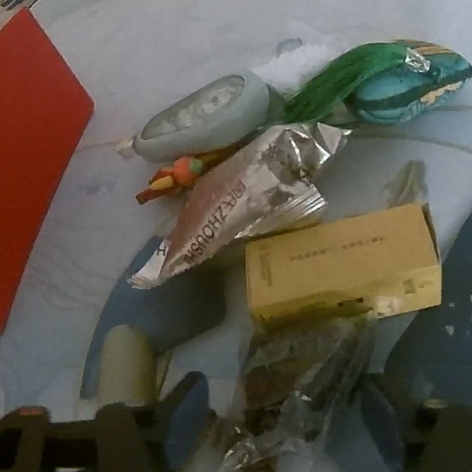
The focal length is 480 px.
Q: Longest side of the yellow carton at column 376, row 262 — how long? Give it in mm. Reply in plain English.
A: 70 millimeters, roughly.
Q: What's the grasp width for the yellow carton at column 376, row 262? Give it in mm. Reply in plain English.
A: Looks like 34 millimeters.
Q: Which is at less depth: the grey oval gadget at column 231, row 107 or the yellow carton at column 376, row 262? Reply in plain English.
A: The yellow carton sits closer.
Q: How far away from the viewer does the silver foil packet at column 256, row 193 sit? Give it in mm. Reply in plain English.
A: 178 millimeters.
